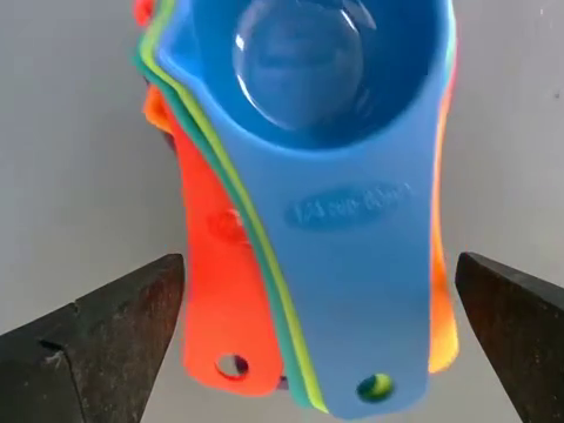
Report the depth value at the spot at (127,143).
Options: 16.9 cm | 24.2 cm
16.9 cm
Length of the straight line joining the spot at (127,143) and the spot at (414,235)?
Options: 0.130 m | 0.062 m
0.130 m
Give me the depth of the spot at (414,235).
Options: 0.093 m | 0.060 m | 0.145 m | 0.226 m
0.093 m
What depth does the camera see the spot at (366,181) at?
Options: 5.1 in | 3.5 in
3.5 in
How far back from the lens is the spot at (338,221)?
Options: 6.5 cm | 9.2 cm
9.2 cm
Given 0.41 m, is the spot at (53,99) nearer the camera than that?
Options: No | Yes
Yes
